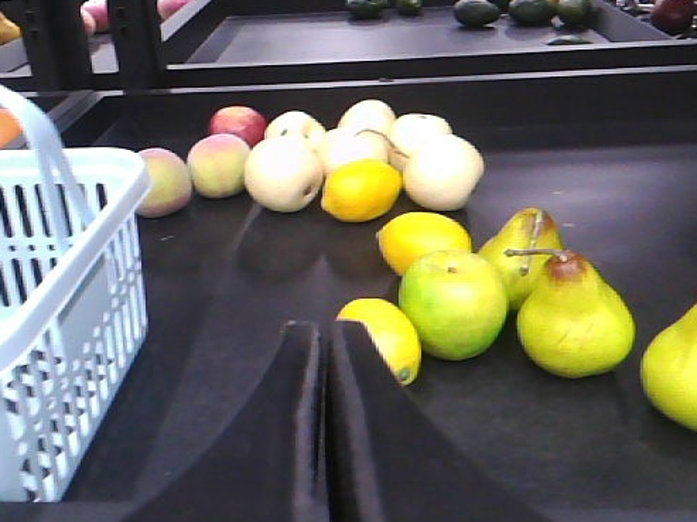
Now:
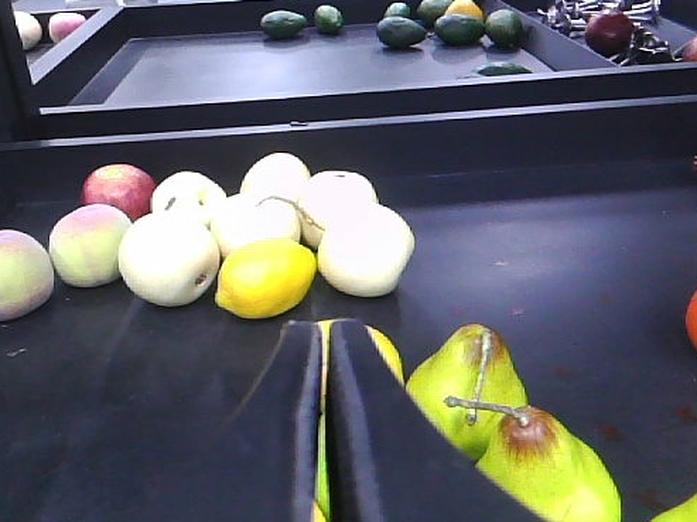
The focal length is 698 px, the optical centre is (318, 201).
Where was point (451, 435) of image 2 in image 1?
[509, 285]
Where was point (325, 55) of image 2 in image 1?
[406, 31]
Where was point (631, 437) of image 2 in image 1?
[652, 306]
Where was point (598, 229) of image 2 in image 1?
[645, 170]
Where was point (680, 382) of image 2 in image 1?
out of view
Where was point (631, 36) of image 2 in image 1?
[694, 16]
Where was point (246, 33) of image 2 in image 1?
[333, 12]
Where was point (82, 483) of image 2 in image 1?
[229, 315]
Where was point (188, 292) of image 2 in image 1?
[298, 200]
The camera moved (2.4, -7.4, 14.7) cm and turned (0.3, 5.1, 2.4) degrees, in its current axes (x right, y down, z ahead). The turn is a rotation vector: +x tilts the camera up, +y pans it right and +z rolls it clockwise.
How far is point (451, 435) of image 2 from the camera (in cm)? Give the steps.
Same point in image 1: (509, 285)
Lens distortion: small
Corrected for the turn = (509, 285) rotated by (-0.3, -5.1, -2.4) degrees = (447, 280)
Shift in y = 280 - 435 = -155 px
Pixels from centre = 280 - 201 = 79 px
Depth = (focal length × move down - pixels from centre × move ahead) / shift = (698 × (-7.4) - 79 × 14.7) / (-155) = (-5165.2 - 1161.3) / (-155) = -6326.5 / (-155) = 40.8 cm
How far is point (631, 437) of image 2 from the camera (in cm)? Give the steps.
Same point in image 1: (652, 306)
Lens distortion: small
Corrected for the turn = (652, 306) rotated by (-0.3, -5.1, -2.4) degrees = (583, 293)
Shift in y = 293 - 437 = -144 px
Pixels from centre = 293 - 201 = 92 px
Depth = (focal length × move down - pixels from centre × move ahead) / shift = (698 × (-7.4) - 92 × 14.7) / (-144) = (-5165.2 - 1352.4) / (-144) = -6517.6 / (-144) = 45.3 cm
